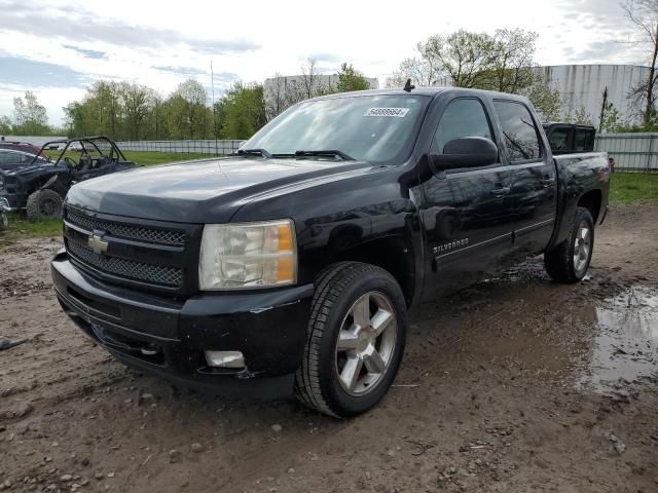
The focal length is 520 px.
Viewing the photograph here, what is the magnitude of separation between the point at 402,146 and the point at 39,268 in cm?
514

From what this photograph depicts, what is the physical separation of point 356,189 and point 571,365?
2.09 metres

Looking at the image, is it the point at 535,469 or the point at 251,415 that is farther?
the point at 251,415

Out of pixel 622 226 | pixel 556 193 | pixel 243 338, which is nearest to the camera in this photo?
pixel 243 338

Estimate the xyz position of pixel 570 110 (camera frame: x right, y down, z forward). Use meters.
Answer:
(19.04, -10.76, 41.19)

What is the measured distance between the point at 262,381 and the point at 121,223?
103 centimetres

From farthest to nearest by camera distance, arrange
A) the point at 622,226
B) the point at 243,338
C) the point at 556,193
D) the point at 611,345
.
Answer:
the point at 622,226 → the point at 556,193 → the point at 611,345 → the point at 243,338

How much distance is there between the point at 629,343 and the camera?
4027 mm

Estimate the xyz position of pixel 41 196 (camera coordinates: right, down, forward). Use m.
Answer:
(-5.56, -0.97, 10.09)

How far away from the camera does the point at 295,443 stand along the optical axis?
268 cm

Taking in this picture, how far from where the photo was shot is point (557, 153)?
211 inches

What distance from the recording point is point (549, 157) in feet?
15.5

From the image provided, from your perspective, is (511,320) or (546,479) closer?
(546,479)

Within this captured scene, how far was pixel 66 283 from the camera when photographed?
2.95 meters

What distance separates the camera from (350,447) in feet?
8.61

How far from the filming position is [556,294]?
206 inches

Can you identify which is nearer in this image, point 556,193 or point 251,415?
point 251,415

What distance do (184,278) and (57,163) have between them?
10295 mm

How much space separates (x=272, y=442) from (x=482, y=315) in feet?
8.30

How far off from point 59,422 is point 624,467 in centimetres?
290

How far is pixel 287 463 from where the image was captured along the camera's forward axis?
2504mm

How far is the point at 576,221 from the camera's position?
17.5 ft

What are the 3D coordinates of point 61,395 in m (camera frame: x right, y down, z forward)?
(-1.61, 0.90, 3.13)
